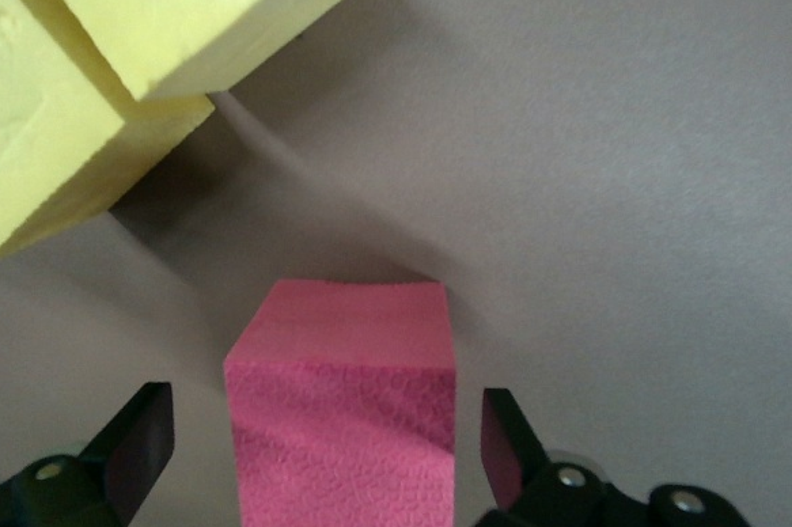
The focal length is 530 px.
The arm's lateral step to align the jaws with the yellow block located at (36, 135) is 2.7 inches to the left.
